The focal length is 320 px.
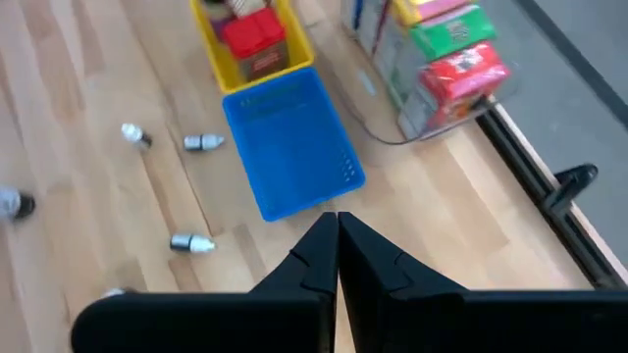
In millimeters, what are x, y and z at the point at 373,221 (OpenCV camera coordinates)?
(71, 54, 376)

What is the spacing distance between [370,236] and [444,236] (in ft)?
1.053

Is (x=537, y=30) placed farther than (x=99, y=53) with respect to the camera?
Yes

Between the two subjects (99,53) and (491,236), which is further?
(99,53)

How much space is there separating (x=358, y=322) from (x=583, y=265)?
0.407 meters

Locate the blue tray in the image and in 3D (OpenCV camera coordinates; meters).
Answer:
(289, 147), at (-0.029, -0.035, 0.400)

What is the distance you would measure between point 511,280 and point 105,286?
45.9cm

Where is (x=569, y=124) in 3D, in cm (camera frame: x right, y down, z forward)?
(108.0, -21.7, 132.8)

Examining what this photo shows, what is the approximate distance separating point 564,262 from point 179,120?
1.622 feet

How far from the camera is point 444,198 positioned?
0.381 metres

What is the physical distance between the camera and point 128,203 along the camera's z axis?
386 mm

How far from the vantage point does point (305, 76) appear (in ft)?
1.223

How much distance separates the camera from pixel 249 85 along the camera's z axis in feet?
1.192

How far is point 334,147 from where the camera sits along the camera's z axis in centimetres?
39.3

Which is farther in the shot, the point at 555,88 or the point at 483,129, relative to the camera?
the point at 555,88

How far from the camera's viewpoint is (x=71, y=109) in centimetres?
42.2

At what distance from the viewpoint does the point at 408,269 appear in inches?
2.59

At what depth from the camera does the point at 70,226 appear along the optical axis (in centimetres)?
37.9
